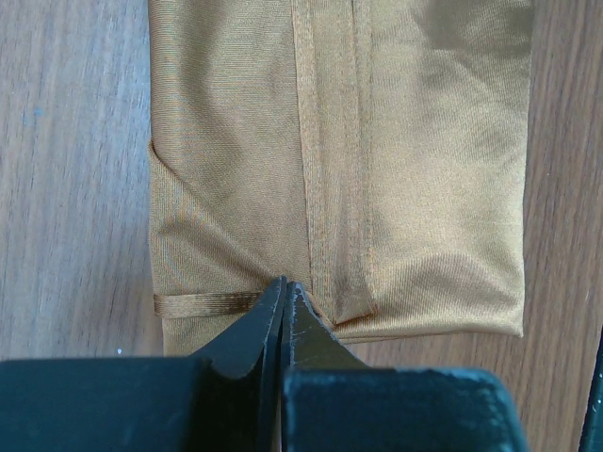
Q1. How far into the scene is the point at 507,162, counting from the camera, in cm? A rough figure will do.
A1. 17 centimeters.

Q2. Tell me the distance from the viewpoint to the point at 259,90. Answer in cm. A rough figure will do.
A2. 15 centimeters.

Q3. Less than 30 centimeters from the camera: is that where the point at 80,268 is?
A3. Yes.

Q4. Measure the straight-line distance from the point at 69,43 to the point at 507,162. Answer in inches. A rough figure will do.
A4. 7 inches.

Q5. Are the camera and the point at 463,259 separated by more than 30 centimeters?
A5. No.

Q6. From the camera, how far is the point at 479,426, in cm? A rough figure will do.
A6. 3 centimeters.

